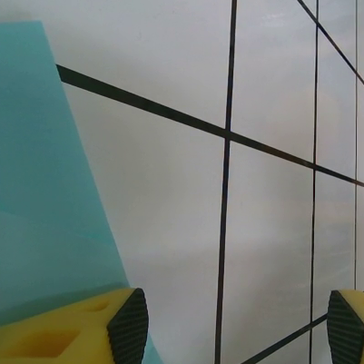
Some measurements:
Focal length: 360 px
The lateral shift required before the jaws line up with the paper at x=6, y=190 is 5.2 cm to the left.
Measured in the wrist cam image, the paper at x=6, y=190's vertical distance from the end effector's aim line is 3.4 cm up.
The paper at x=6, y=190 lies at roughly 7.9 cm from the camera.
